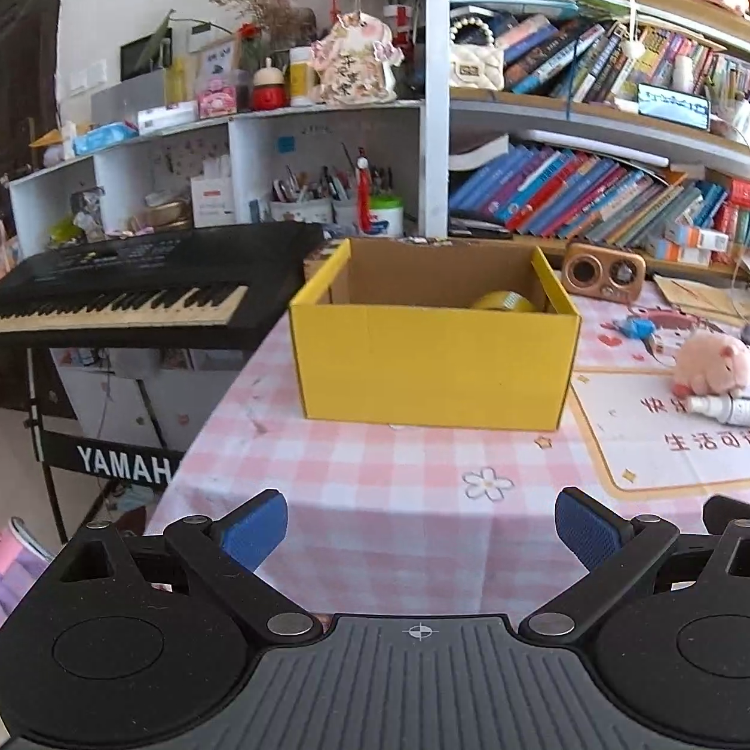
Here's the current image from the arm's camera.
Of the two objects, the round pink plush toy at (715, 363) and the yellow box at (389, 341), the one with the shorter real length is the round pink plush toy.
the yellow box at (389, 341) is the destination; in depth from the camera, the keyboard at (220, 287) goes closer
The side of the image the yellow box at (389, 341) must move toward to reach the keyboard at (220, 287) is the left.
Carrying the round pink plush toy to the yellow box at (389, 341) means a horizontal move to the left in the frame.
toward the round pink plush toy, the camera-relative depth direction for the keyboard at (220, 287): closer
